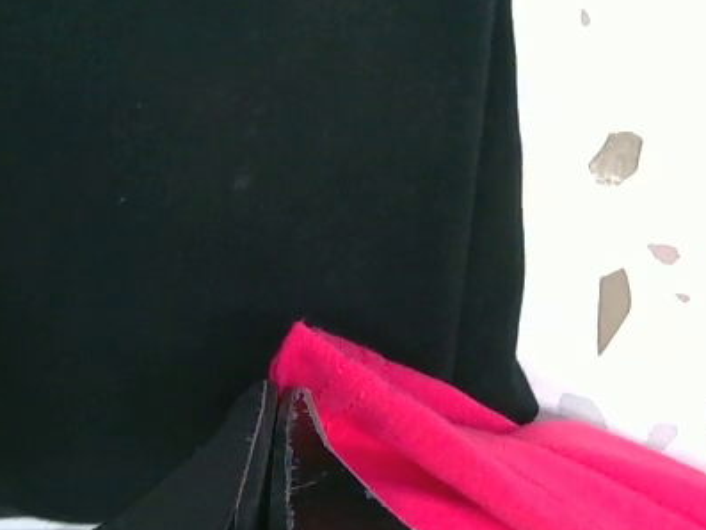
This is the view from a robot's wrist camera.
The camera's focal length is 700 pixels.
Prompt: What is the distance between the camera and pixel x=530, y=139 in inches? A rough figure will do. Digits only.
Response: 8

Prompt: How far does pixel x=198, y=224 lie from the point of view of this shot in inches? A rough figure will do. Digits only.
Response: 7

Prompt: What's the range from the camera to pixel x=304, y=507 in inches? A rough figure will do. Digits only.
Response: 3

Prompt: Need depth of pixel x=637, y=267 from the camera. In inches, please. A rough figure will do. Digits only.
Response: 9

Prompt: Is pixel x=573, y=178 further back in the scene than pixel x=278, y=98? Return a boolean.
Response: true

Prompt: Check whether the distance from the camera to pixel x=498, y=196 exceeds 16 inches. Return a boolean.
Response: false

